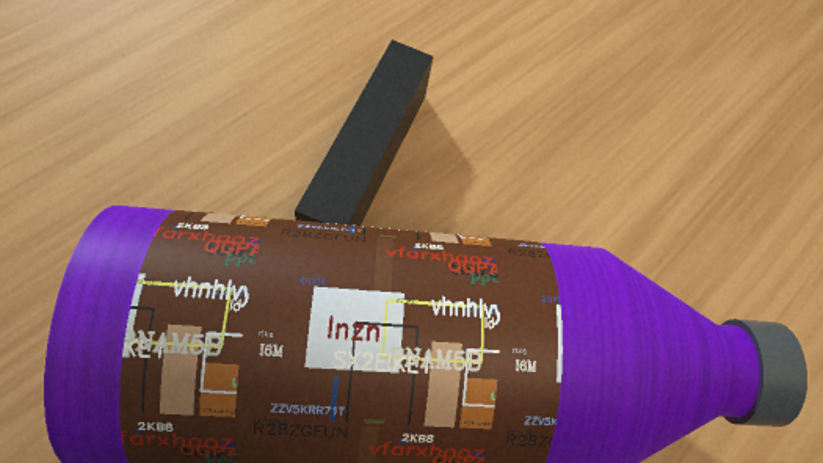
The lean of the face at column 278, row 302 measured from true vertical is 89 deg.
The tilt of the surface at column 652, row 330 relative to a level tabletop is 28 deg.
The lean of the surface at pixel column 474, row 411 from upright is 52 deg.
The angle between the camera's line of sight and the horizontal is 64 deg.
